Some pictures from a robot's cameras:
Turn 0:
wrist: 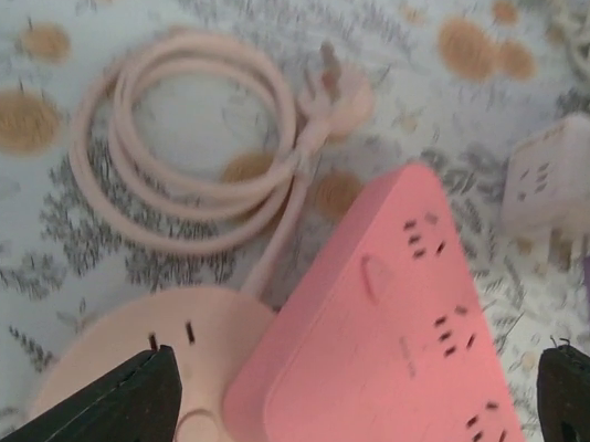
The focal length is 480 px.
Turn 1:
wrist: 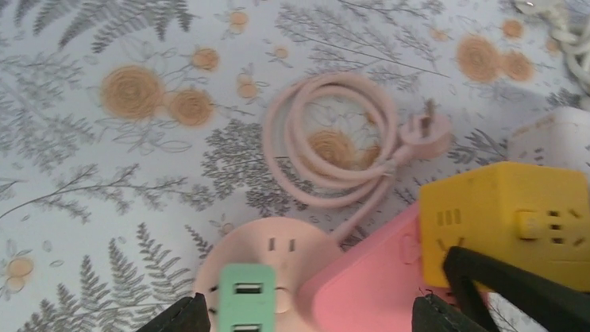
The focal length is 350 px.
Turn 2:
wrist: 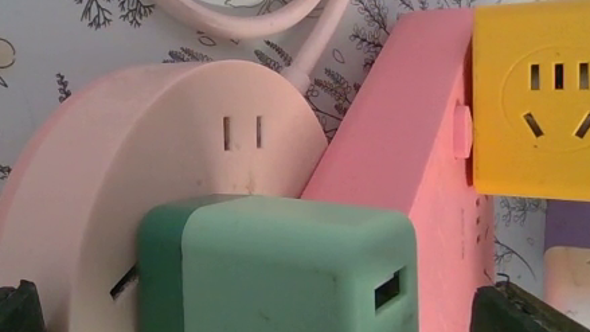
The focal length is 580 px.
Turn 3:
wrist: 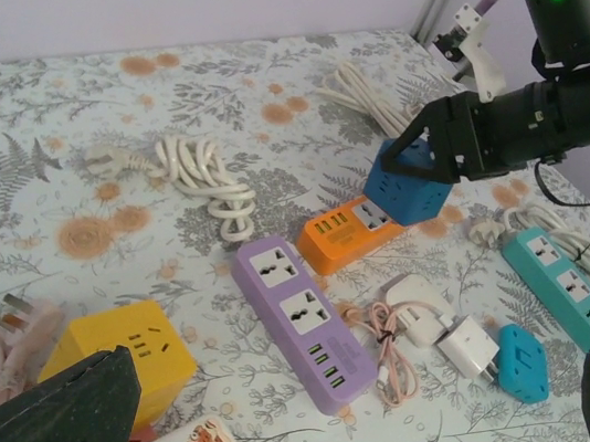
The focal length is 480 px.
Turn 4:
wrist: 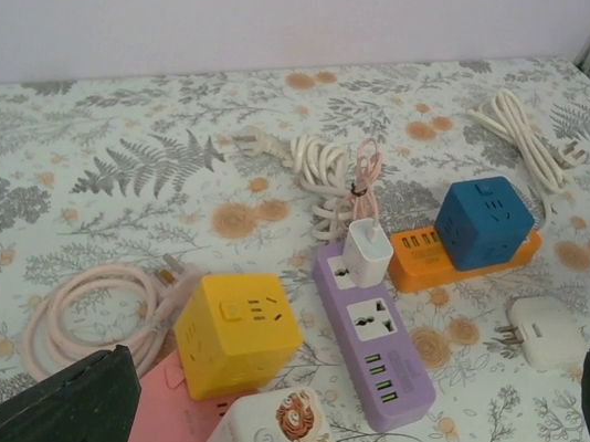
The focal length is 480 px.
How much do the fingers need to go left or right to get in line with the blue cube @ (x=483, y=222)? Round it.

right 11 cm

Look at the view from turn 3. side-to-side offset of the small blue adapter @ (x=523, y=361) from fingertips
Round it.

right 16 cm

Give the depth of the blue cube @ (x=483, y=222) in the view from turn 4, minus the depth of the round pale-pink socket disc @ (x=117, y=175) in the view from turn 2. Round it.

30 cm

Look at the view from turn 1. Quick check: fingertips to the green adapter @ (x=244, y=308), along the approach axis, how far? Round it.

around 6 cm

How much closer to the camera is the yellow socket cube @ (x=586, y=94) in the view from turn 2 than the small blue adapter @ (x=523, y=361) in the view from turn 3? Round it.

28 cm

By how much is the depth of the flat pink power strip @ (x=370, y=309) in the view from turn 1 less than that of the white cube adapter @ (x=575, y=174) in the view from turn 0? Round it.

5 cm

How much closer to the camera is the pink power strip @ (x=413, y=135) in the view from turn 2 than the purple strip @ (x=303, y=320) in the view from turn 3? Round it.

24 cm

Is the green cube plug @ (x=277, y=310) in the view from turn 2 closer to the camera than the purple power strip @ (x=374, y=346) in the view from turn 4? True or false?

true

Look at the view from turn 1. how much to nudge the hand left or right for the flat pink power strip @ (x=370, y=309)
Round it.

right 3 cm

